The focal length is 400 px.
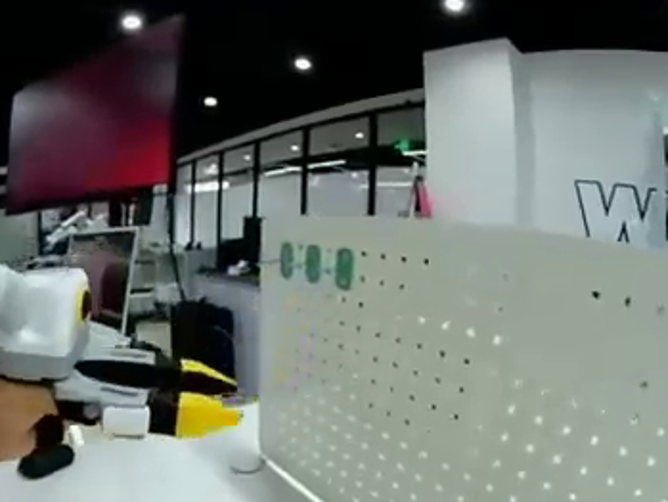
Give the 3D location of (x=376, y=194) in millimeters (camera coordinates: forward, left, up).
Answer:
(4198, -444, 595)

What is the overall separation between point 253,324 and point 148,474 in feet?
6.554

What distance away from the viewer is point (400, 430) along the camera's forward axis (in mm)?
371

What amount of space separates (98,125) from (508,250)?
29.95 inches

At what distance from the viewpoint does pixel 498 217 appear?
2.472 meters

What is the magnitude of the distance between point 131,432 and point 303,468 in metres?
0.334

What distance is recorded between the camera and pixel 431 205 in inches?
111.83

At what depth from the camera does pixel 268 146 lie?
5221mm

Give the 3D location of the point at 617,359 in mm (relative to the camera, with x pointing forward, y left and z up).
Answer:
(229, -205, -62)

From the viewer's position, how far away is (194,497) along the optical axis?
0.444 metres

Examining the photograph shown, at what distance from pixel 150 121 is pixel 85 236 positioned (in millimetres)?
426

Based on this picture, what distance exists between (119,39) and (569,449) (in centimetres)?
95.8

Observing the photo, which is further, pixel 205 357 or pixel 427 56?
pixel 427 56

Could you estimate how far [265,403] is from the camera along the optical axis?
1.817ft

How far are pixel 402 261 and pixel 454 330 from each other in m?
0.082

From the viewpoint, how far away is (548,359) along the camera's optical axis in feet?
0.885

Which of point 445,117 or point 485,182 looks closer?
point 485,182

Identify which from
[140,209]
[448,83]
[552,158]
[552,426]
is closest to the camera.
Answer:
[552,426]

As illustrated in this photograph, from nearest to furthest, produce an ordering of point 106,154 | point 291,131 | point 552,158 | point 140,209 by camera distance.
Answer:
point 106,154, point 552,158, point 140,209, point 291,131

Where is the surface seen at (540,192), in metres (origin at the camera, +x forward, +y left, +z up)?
(2.519, -1.421, 0.456)

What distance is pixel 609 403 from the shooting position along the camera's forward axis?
0.750ft

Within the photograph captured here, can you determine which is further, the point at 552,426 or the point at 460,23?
the point at 460,23

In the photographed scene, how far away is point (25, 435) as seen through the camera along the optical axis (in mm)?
204
